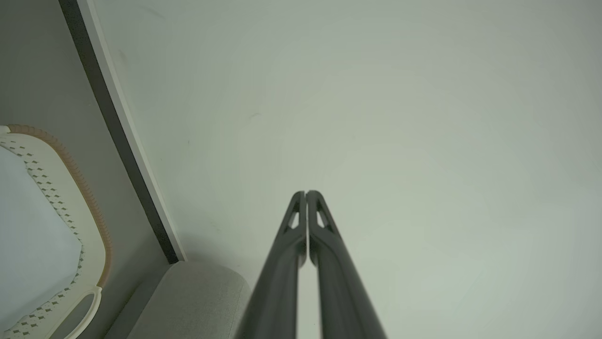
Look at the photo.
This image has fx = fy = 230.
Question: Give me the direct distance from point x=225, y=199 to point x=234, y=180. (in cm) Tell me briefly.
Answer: The direct distance between point x=225, y=199 and point x=234, y=180 works out to 7.7 cm.

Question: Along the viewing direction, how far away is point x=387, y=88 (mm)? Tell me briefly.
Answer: Point x=387, y=88 has a depth from the camera of 508 mm.

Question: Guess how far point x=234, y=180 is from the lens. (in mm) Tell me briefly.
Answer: From the viewpoint of this photo, point x=234, y=180 is 649 mm away.

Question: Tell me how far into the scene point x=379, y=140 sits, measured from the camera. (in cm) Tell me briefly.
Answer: The distance from the camera to point x=379, y=140 is 57.4 cm.

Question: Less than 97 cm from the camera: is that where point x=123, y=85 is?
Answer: Yes

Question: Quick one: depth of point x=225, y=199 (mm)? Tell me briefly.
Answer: Point x=225, y=199 sits 684 mm from the camera.

